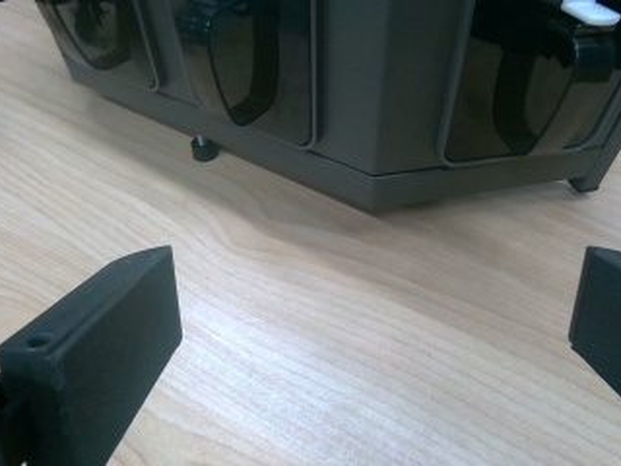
How far away does the point at <338, 263> sit from the point where this was shot, in centimeters? Digits only. 20.7
Which one's further back, the point at <214, 33> or the point at <534, 296>? point at <534, 296>
depth of the point at <612, 270>
Report lengths in centimeters. Digits only. 7.7
Does the camera see the point at <565, 78> from a shorter distance than the point at <268, 148>? True or false? true
